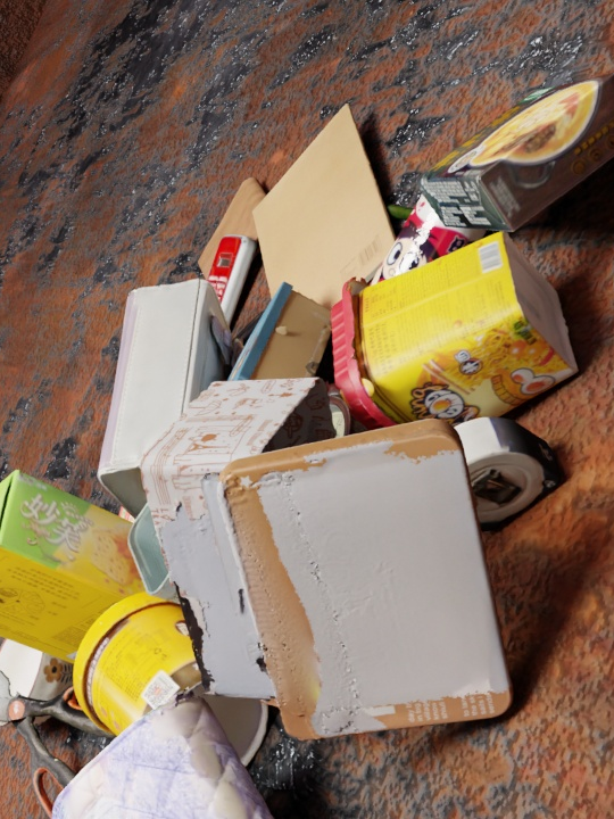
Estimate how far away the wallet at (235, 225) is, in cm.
112.3
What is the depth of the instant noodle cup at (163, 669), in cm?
77.1
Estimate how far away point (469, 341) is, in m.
0.618
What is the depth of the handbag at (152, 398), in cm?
91.9
